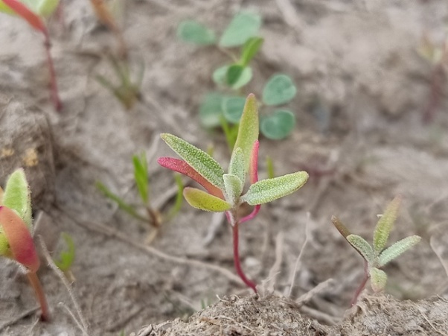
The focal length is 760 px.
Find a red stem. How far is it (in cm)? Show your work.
Position in the image: (52, 74)
Endpoints: (45, 27), (58, 111)
Size in the image = √((58 − 45)² + (111 − 27)²) = 85 px
Real size ≈ 2.0 cm
Distance from the camera = focal length × real size / size in the image = 760 × 2.0 / 85 = 17.9 cm
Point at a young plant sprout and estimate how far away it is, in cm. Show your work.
Position in the image: (231, 180)
Endpoints: (171, 134), (256, 292)
Size in the image = √((256 − 171)² + (292 − 134)²) = 179 px
Real size ≈ 3.1 cm
Distance from the camera = focal length × real size / size in the image = 760 × 3.1 / 179 = 13.2 cm
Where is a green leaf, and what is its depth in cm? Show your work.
Position in the image: (248, 129)
Endpoints: (245, 170), (251, 94)
Size in the image = √((251 − 245)² + (170 − 94)²) = 76 px
Real size ≈ 1.4 cm
Distance from the camera = focal length × real size / size in the image = 760 × 1.4 / 76 = 14.0 cm
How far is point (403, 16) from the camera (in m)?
0.222
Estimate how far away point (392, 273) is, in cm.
16.8
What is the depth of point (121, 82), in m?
0.189
